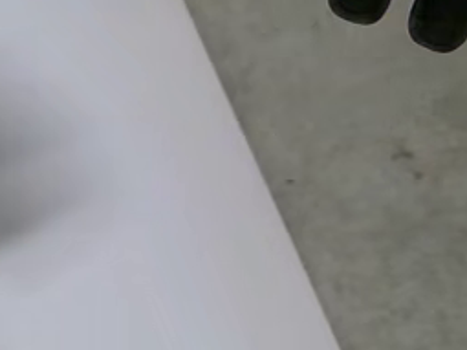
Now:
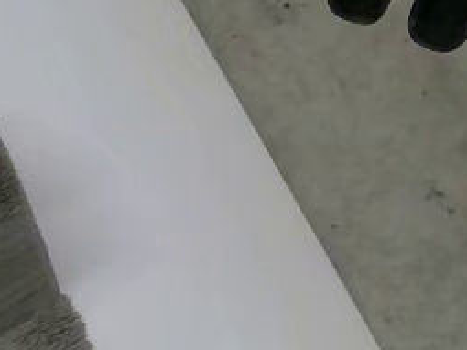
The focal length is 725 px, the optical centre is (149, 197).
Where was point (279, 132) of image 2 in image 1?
[238, 71]
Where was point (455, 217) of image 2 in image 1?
[422, 181]
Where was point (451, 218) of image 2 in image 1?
[418, 183]
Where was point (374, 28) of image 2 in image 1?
out of view
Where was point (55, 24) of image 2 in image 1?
out of view
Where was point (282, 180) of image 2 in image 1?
[237, 125]
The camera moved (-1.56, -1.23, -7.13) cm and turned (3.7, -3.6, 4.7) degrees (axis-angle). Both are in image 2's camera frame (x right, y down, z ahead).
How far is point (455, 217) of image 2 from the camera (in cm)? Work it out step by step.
Same point in image 1: (422, 181)
Lens distortion: small
Corrected for the turn = (422, 181) rotated by (-3.7, 3.6, -4.7) degrees = (475, 203)
Shift in x = 475 - 455 = 20 px
Pixels from centre = 475 - 149 = 326 px
Depth = (focal length * move right - pixels from centre * move ahead) / shift = (725 * (-1.56) - 326 * (-7.13)) / 20 = (-1131 - (-2324.38)) / 20 = 1193.38 / 20 = 59.7 cm
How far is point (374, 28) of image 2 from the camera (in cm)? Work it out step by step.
Same point in image 1: out of view, so can't triangulate
Depth ≈ 58.9 cm
